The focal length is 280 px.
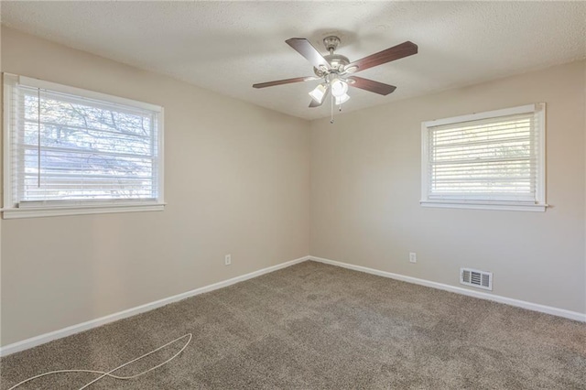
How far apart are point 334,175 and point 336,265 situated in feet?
4.61

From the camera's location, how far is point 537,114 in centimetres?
272

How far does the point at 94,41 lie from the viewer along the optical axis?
7.25 feet

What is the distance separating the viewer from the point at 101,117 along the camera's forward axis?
2.47 metres

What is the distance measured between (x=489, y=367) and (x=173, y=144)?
3.29m

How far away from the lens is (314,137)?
4.59 meters

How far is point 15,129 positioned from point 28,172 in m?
0.32

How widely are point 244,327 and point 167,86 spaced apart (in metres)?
2.49

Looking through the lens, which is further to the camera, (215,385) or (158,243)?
(158,243)

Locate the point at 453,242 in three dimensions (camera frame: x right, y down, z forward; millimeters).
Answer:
(1871, 549, 3246)

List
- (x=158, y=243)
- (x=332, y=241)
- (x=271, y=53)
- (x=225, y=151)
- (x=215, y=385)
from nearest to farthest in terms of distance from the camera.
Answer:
(x=215, y=385) → (x=271, y=53) → (x=158, y=243) → (x=225, y=151) → (x=332, y=241)

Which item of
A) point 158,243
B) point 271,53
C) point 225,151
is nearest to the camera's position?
point 271,53

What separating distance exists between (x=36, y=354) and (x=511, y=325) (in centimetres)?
384

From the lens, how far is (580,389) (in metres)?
1.70

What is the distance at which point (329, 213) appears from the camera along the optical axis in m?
4.44

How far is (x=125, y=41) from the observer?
221cm

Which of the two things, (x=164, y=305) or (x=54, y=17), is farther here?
(x=164, y=305)

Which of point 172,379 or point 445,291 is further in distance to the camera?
point 445,291

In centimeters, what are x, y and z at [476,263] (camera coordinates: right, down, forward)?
(203, 76, 309)

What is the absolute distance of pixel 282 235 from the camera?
167 inches

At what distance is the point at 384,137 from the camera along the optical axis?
149 inches

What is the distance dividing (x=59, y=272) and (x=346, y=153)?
11.6 feet

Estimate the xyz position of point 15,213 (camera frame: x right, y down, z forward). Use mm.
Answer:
(-2060, 139, 2066)
